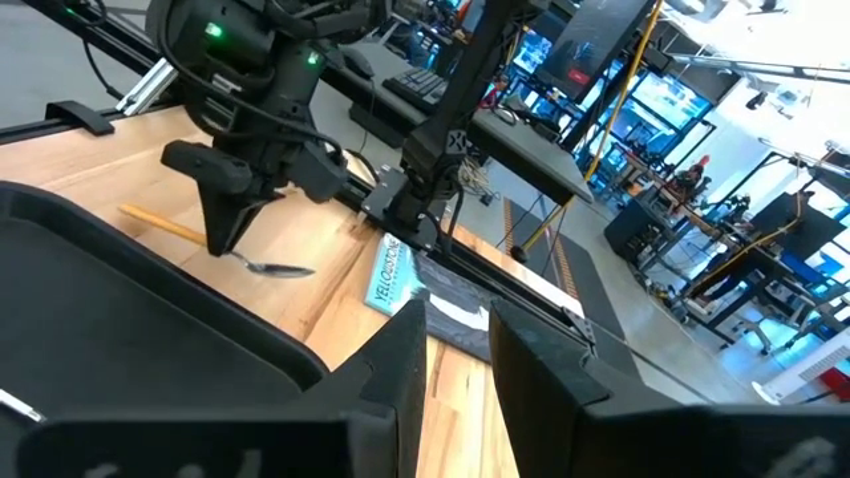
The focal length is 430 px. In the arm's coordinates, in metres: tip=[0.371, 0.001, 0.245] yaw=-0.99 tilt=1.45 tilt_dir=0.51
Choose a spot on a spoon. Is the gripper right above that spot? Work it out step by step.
Spoon: at (279, 271)
Going straight down, the gripper lands: below the image
Gap right in the image ≈ -0.041 m
Gap up in the image ≈ 0.309 m
Image right, in the arm's axes = (cos(yaw), sin(yaw)) = (cos(-0.99), sin(-0.99)) = (0.549, -0.836)
Image up, in the arm's axes = (-sin(yaw), cos(yaw)) = (0.836, 0.549)
Move = gap right * image right + gap up * image up = -0.041 * (0.549, -0.836) + 0.309 * (0.836, 0.549) = (0.236, 0.204) m
New position = tip + move = (0.371, 0.001) + (0.236, 0.204) = (0.607, 0.205) m
Length of the move = sqrt(0.236^2 + 0.204^2) = 0.312 m
Lined up (within 0.02 m)? 0.312 >= 0.02, so no
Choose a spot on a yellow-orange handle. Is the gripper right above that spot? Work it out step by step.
Yellow-orange handle: at (137, 213)
Going straight down, the gripper lands: below the image
Gap right in the image ≈ -0.188 m
Gap up in the image ≈ 0.292 m
Image right, in the arm's axes = (cos(yaw), sin(yaw)) = (cos(-0.99), sin(-0.99)) = (0.549, -0.836)
Image up, in the arm's axes = (-sin(yaw), cos(yaw)) = (0.836, 0.549)
Move = gap right * image right + gap up * image up = -0.188 * (0.549, -0.836) + 0.292 * (0.836, 0.549) = (0.141, 0.317) m
New position = tip + move = (0.371, 0.001) + (0.141, 0.317) = (0.512, 0.318) m
Length of the move = sqrt(0.141^2 + 0.317^2) = 0.347 m
Lined up (within 0.02 m)? 0.347 >= 0.02, so no
